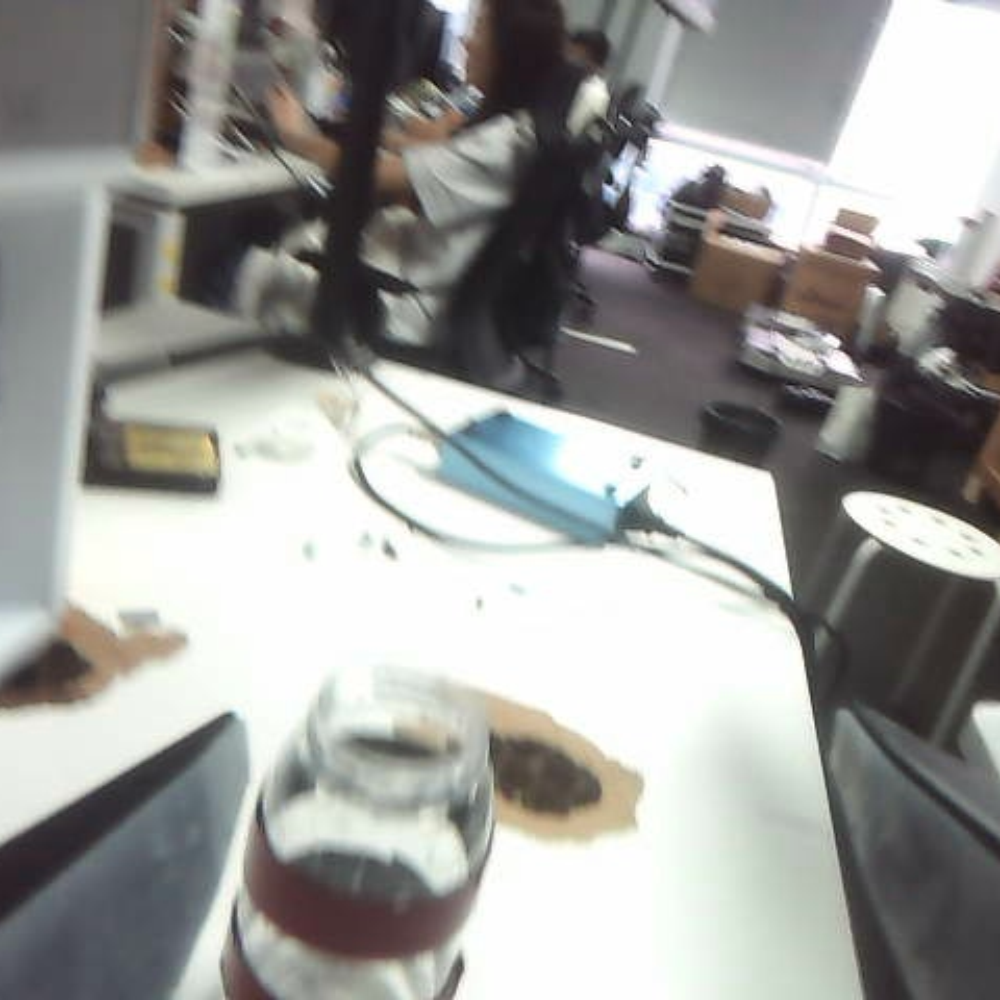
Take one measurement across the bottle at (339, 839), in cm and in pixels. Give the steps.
Actual size ~ 6.1 cm
Opposite edges: (252, 821), (483, 869)
Apparent size = sqrt((483 - 252)**2 + (869 - 821)**2) = 236 px
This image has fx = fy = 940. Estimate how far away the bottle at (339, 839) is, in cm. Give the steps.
Depth = focal length * actual size / apparent size = 940 * 6.1 / 236 = 24.3 cm
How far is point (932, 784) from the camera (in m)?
0.09
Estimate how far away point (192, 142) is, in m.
1.25
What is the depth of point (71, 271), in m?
0.35
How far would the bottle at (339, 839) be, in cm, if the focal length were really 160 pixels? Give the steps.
Depth = focal length * actual size / apparent size = 160 * 6.1 / 236 = 4.1 cm
